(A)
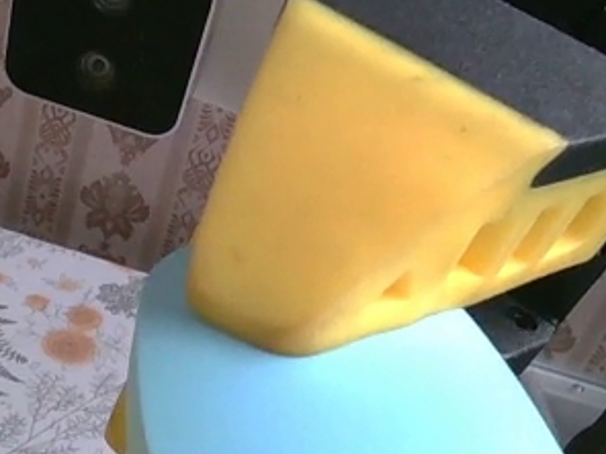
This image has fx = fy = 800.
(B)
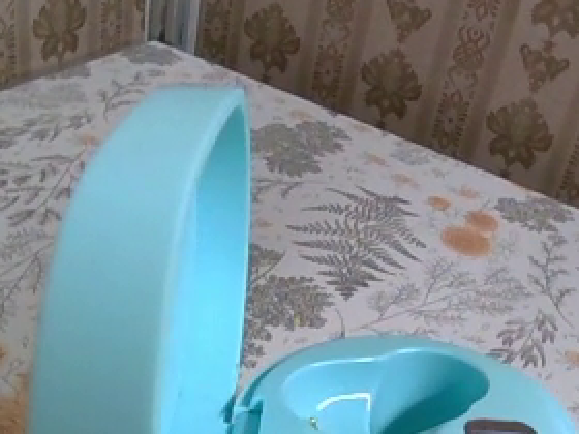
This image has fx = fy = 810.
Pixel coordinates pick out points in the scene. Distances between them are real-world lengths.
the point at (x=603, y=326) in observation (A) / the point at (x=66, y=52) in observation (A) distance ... 716 millimeters
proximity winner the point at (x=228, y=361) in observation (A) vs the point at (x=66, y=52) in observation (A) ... the point at (x=228, y=361) in observation (A)
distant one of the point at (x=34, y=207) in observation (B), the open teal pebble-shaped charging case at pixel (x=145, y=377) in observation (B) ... the point at (x=34, y=207) in observation (B)
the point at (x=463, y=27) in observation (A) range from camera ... 99 millimeters
